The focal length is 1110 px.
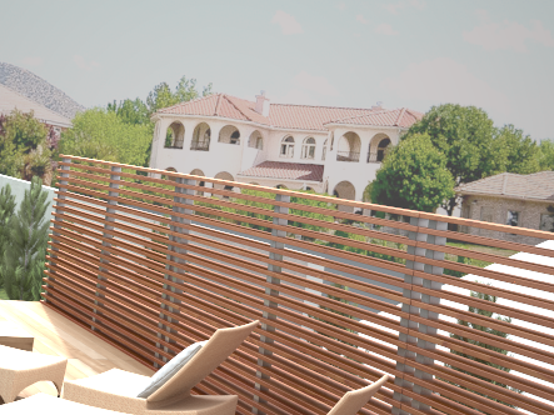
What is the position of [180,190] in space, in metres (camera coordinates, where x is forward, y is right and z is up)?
(10.02, -0.87, 0.15)

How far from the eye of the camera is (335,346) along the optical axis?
745 centimetres

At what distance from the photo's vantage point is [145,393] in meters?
7.61

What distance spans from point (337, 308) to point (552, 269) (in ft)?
6.66

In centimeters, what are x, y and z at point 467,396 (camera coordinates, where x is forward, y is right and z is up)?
(630, 102, -101)

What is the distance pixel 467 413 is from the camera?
6.30 m

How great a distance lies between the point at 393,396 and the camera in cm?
690

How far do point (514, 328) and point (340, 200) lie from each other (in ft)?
6.03

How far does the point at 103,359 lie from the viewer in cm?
1026

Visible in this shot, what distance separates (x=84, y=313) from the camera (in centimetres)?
1207

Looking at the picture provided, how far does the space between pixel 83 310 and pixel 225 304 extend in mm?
3367

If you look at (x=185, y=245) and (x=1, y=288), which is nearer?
(x=185, y=245)

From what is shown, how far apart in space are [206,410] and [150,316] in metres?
2.75

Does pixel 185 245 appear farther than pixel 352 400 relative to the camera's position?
Yes

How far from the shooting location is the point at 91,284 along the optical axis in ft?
38.7

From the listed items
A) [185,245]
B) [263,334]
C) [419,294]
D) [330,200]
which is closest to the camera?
[419,294]

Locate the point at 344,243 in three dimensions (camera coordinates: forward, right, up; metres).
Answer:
(7.43, 0.44, -0.22)

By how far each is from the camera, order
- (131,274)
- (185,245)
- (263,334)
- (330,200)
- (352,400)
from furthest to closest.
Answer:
(131,274) > (185,245) > (263,334) > (330,200) > (352,400)

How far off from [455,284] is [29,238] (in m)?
11.6

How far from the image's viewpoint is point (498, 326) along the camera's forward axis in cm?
605

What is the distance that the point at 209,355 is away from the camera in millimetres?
7538

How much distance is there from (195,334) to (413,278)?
3066 mm
